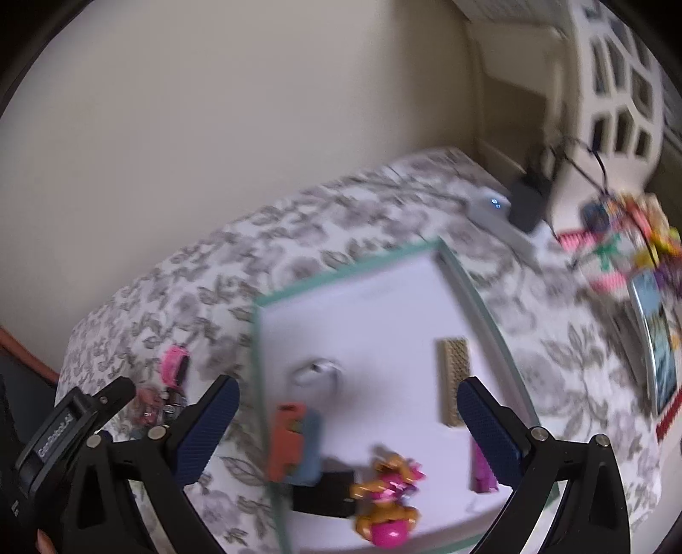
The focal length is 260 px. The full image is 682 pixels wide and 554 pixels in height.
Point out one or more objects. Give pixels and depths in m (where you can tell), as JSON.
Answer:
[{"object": "tan mesh bar", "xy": [453, 380]}, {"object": "black block", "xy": [325, 492], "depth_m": 0.166}]

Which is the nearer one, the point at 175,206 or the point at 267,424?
the point at 267,424

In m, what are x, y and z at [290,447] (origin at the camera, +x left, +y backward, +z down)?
(0.043, -0.181, 0.116)

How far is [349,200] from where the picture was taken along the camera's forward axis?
1.343ft

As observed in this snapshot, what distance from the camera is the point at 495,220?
0.283 m

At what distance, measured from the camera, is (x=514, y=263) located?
268 millimetres

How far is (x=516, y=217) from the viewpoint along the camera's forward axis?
0.250m

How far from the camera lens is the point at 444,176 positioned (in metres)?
0.391

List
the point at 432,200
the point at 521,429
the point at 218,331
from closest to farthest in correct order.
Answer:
the point at 521,429, the point at 218,331, the point at 432,200

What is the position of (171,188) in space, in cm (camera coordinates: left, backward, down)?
(34.4, -40.2, -22.2)

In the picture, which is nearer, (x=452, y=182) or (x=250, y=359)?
(x=250, y=359)

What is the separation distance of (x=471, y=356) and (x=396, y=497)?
0.473ft

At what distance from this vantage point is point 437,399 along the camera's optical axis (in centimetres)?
21.4

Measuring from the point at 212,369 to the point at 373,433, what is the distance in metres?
0.217

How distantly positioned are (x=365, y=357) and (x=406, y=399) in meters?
0.059

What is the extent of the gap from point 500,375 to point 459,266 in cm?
11.7

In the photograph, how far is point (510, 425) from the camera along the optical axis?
0.067 m

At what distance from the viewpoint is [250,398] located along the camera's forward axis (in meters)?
0.264
